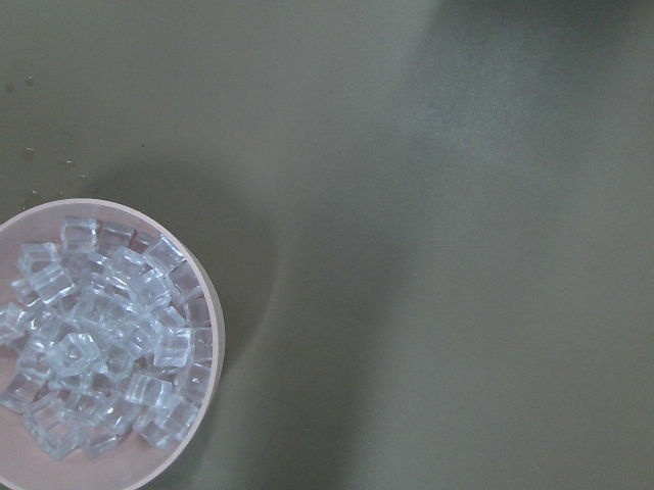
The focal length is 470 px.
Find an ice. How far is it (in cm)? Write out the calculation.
Pixel: (161, 254)
Opposite edges: (152, 244), (174, 268)
Apparent size = √((174 − 152)² + (268 − 244)²) = 33 px
Actual size ≈ 2.2 cm
Distance = focal length × actual size ÷ apparent size = 470 × 2.2 ÷ 33 = 31.3 cm
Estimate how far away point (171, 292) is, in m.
0.345
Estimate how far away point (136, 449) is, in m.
0.352
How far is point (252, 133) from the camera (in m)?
0.410
